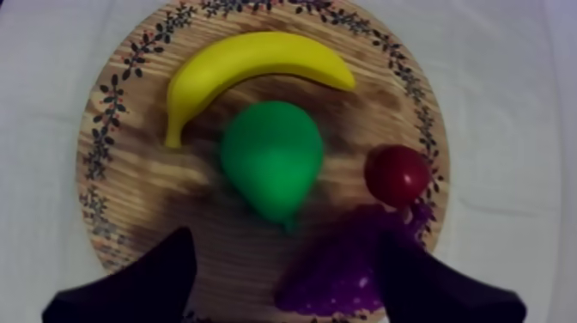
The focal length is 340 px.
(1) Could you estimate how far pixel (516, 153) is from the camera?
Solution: around 34 cm
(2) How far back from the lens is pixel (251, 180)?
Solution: around 21 cm
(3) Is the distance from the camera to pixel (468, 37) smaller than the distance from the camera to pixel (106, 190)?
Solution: no
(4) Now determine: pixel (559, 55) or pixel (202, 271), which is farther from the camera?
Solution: pixel (559, 55)
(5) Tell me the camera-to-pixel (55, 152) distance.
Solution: around 20 cm
